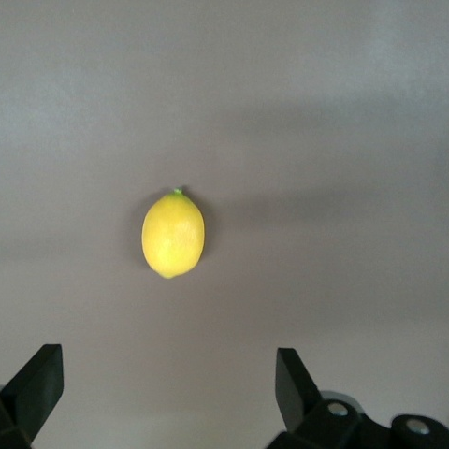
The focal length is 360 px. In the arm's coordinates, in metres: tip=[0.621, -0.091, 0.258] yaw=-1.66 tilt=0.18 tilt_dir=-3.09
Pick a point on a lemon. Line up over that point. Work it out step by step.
Lemon: at (174, 224)
Spot straight below the gripper: (176, 242)
Error right in the image ≈ -0.002 m
Error up in the image ≈ 0.018 m
Image right, in the arm's axes = (cos(yaw), sin(yaw)) = (cos(-1.66), sin(-1.66)) = (-0.089, -0.996)
Image up, in the arm's axes = (-sin(yaw), cos(yaw)) = (0.996, -0.089)
Move = error right × image right + error up × image up = -0.002 × (-0.089, -0.996) + 0.018 × (0.996, -0.089) = (0.018, 0.000) m
Target = tip + move = (0.621, -0.091) + (0.018, 0.000) = (0.639, -0.091) m
Length of the move = √(0.018² + 0.000²) = 0.018 m
Lined up already (within 0.02 m)? 0.018 < 0.02, so yes
